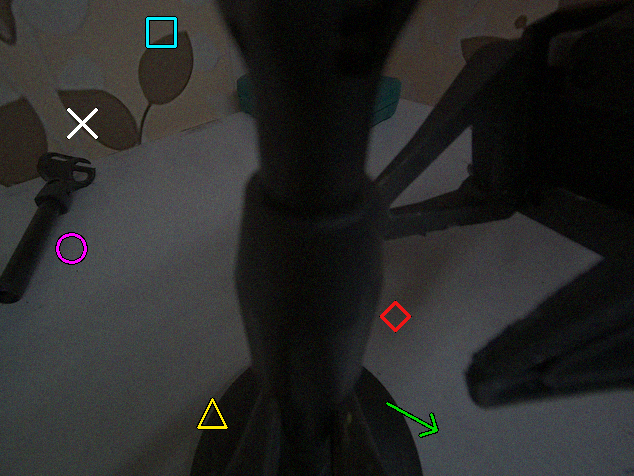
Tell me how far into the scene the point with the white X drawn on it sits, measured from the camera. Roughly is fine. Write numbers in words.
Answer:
Thirty-six centimetres
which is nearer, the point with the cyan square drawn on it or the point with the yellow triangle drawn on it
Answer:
The point with the yellow triangle drawn on it
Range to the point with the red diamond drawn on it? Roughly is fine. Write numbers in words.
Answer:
Twenty centimetres
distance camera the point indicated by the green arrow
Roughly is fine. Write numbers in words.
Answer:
Fifteen centimetres
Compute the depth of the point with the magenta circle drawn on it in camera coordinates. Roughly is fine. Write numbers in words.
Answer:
Twenty-five centimetres
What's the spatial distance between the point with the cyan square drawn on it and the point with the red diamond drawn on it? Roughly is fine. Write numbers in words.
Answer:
Forty-nine centimetres
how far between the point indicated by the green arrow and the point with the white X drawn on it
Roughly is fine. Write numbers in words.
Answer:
Fifty-two centimetres
